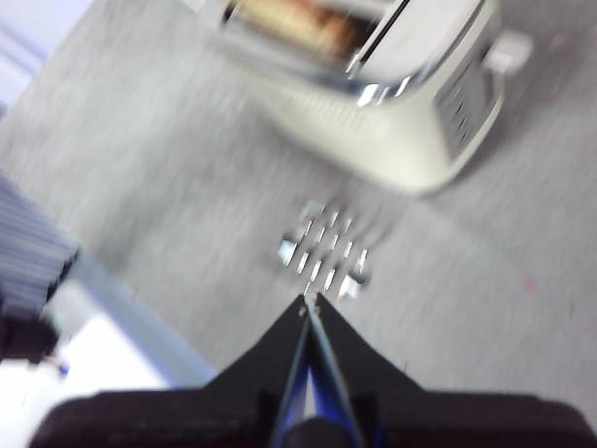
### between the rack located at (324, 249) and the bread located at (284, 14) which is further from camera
rack

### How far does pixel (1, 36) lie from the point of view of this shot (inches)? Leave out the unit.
48.2

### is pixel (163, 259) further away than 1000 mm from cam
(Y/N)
N

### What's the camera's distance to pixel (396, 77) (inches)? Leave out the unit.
11.6

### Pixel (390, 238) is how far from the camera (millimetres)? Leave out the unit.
444

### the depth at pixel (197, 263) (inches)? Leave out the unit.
21.0

